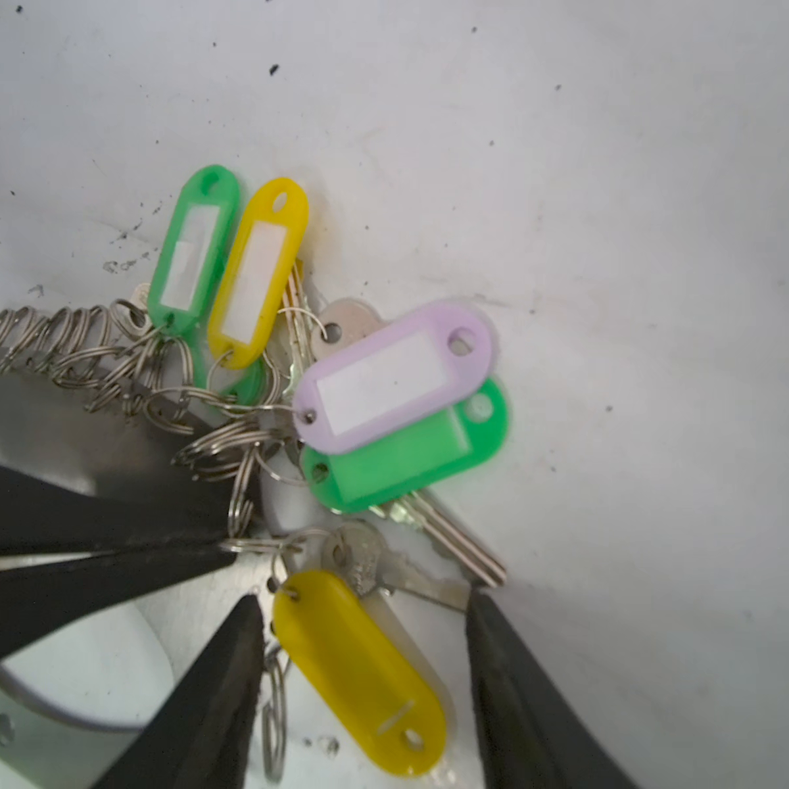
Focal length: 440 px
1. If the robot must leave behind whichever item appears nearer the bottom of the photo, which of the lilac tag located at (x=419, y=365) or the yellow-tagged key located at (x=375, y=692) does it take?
The lilac tag.
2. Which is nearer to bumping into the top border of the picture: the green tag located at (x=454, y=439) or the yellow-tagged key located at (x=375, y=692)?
The green tag.
